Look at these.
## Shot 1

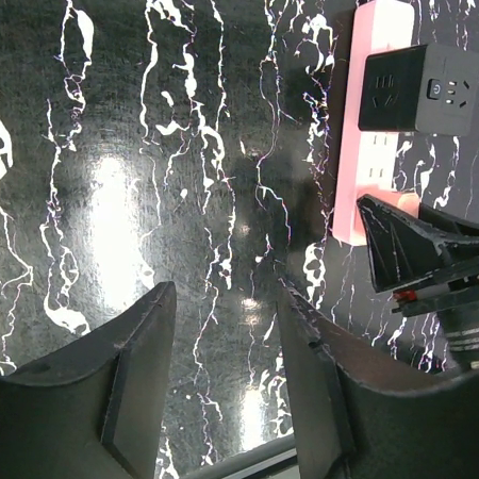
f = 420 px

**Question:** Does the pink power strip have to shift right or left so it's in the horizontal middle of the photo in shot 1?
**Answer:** left

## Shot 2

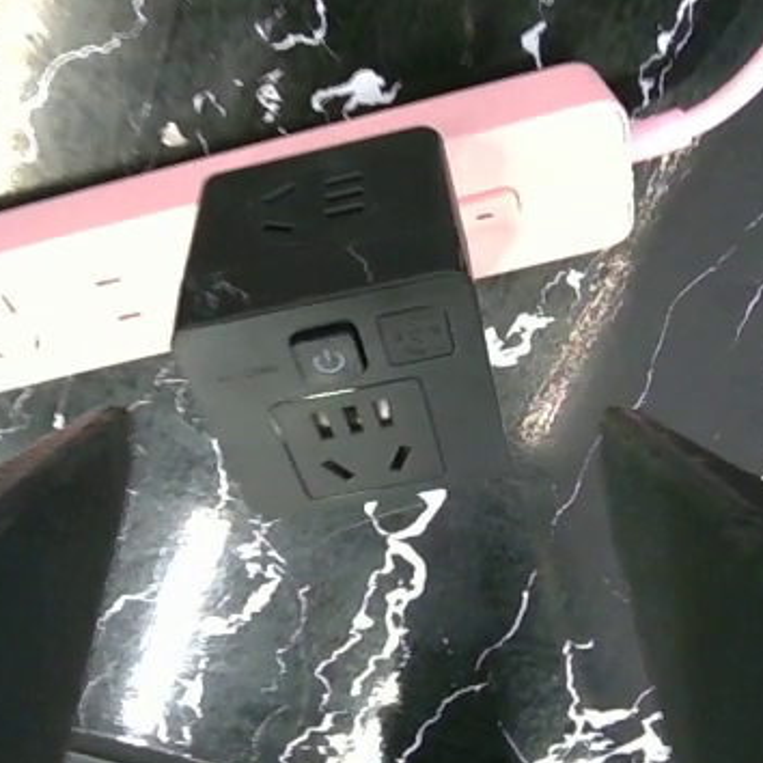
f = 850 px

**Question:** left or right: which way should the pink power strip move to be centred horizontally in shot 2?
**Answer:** right

